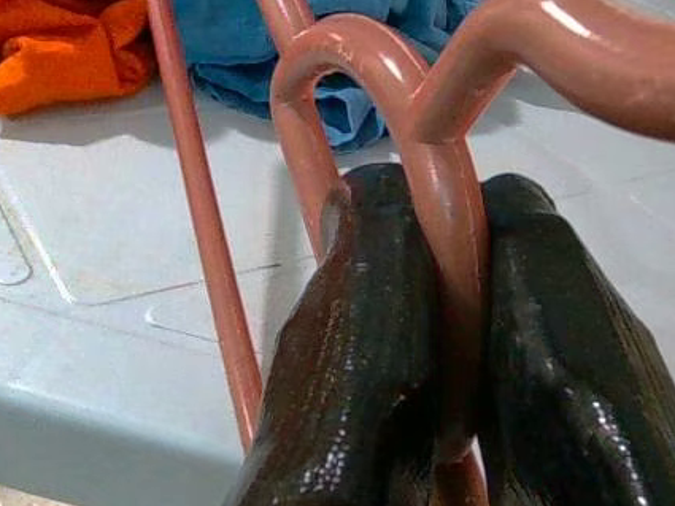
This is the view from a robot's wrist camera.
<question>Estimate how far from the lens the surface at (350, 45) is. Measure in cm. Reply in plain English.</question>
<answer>Seen from the camera, the surface at (350, 45) lies at a depth of 8.2 cm.</answer>
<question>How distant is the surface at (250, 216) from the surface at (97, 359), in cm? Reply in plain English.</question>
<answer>The segment joining the surface at (97, 359) and the surface at (250, 216) has a length of 7.3 cm.</answer>
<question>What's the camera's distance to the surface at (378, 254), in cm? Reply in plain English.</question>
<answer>The distance between the lens and the surface at (378, 254) is 6.8 cm.</answer>
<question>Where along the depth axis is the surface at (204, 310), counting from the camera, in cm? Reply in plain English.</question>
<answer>The range from the camera to the surface at (204, 310) is 18.9 cm.</answer>
